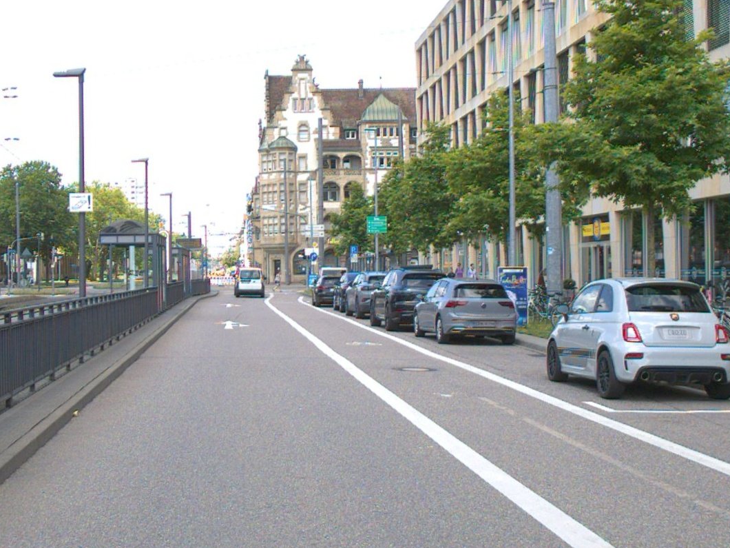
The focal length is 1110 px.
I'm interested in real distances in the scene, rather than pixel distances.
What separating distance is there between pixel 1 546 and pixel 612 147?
21057 mm

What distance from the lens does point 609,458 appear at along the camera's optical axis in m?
9.79

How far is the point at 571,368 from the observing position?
53.5ft

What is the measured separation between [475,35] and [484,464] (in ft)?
206

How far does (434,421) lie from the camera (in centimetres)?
1192

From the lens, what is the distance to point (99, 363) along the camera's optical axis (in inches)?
682

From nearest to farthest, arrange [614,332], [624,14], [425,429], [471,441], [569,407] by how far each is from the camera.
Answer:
[471,441]
[425,429]
[569,407]
[614,332]
[624,14]

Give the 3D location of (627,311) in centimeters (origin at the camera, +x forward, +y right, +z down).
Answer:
(1460, 334, 46)

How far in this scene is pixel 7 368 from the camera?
10948 millimetres

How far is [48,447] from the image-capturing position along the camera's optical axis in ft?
31.7

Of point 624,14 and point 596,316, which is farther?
point 624,14

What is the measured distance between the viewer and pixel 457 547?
634 cm

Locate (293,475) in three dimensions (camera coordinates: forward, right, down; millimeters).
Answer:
(8612, -554, 1486)

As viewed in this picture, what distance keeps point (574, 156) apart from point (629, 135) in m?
1.39

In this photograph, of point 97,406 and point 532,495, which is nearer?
point 532,495

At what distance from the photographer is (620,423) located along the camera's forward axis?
1213 centimetres

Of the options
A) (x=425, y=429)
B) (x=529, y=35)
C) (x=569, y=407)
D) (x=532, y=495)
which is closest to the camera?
(x=532, y=495)

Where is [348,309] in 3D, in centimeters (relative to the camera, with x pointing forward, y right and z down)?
(4158, -62, 128)

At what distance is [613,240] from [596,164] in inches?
843

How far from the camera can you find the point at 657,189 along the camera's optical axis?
24.5 metres

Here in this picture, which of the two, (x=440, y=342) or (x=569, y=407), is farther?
(x=440, y=342)

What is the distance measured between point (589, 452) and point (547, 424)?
1803mm

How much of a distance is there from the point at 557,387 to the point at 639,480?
704 cm
